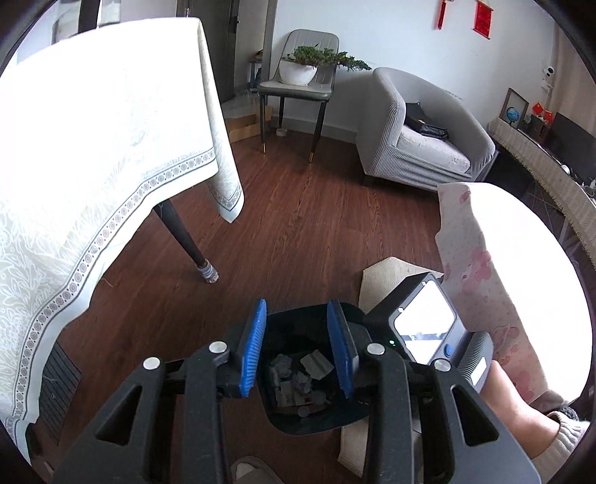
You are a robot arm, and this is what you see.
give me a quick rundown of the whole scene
It's a home interior seen from above a dark gripper with blue finger pads, with a dark bin holding some light-coloured bits below it and a person's hand at the lower right by a device with a lit screen. A table with a patterned white cloth is on the left and another cloth-covered surface is on the right. Toward the back there's an armchair with a grey cover, a plant and red decorations on the wall.

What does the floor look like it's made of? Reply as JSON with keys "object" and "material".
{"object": "floor", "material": "wood or wood-look planks"}

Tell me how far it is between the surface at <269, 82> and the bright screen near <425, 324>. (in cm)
140.8 cm

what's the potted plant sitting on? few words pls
on a grey chair

